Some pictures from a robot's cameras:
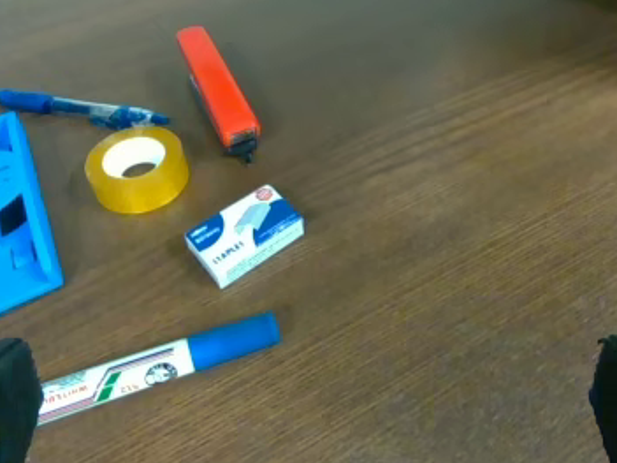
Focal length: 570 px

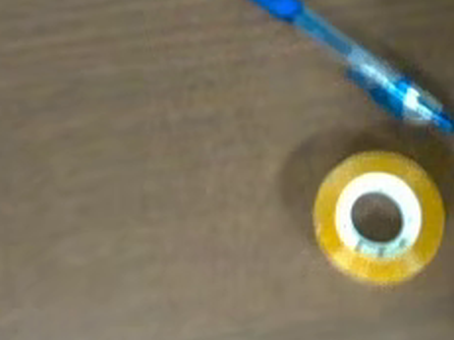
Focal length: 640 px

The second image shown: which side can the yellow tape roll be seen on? Right.
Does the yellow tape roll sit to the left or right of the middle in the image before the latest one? Left.
